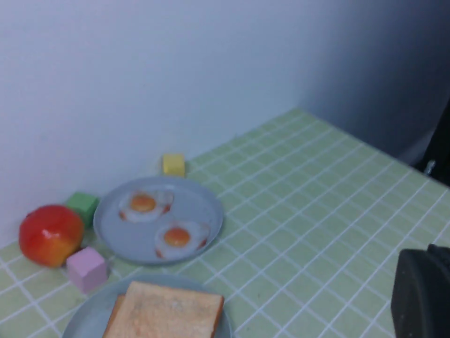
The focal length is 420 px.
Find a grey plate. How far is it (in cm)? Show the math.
Pixel: (128, 237)
Edge pixels: (93, 220), (222, 220)
Size in pixels = 222 - 93 = 129 px
True size ≈ 19.0 cm
Depth = focal length * true size / size in pixels = 420 * 19.0 / 129 = 61.9 cm
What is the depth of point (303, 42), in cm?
91.9
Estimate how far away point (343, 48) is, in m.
1.068
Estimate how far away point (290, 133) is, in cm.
96.9
